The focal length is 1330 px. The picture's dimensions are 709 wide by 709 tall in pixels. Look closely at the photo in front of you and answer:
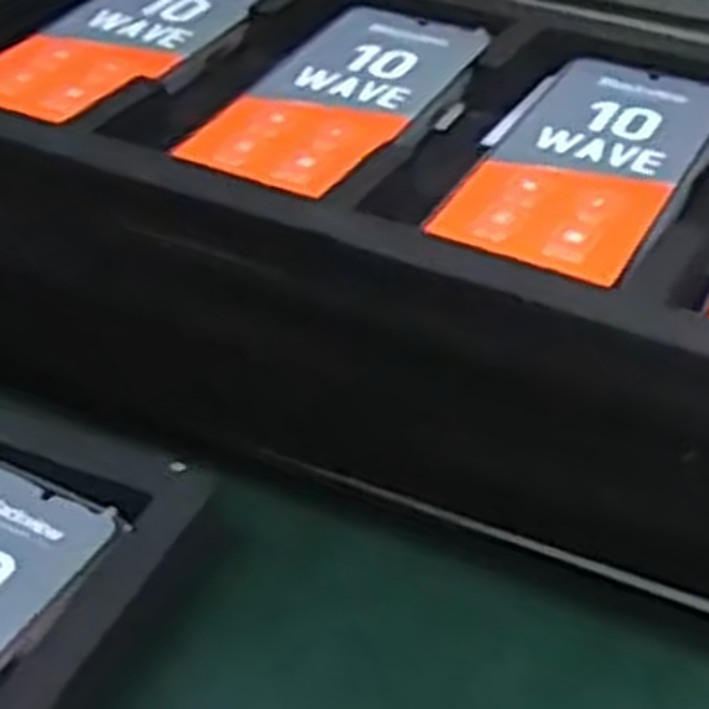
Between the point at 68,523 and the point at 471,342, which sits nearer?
the point at 471,342

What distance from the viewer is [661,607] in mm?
510

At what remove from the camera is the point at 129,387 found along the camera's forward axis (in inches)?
23.07

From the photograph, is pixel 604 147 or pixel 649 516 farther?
pixel 604 147

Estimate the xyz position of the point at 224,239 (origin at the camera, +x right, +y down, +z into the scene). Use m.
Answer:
(-0.047, -0.042, 0.484)

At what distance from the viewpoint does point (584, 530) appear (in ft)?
1.658

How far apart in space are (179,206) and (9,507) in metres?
0.144

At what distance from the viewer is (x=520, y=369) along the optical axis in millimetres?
461

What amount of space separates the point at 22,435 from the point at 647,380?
0.887 feet

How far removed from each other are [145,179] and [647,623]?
0.251 m

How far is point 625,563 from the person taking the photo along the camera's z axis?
0.503 m

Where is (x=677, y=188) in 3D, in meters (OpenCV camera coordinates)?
(0.123, -0.063, 0.498)

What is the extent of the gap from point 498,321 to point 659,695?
0.504 feet

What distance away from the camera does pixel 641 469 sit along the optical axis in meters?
0.462

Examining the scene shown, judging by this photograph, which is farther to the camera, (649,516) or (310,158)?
(310,158)

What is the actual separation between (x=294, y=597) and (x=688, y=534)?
0.522ft

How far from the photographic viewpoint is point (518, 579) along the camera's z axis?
0.527m

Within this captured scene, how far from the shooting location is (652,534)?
1.584ft

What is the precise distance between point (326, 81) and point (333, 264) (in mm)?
140

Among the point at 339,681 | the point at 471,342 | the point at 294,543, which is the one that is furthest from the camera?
the point at 294,543

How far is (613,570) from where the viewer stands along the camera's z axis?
0.513m

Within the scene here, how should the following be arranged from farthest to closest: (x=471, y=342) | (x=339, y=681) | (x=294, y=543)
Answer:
1. (x=294, y=543)
2. (x=339, y=681)
3. (x=471, y=342)

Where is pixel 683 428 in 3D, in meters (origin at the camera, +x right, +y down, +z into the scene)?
(0.107, 0.024, 0.432)
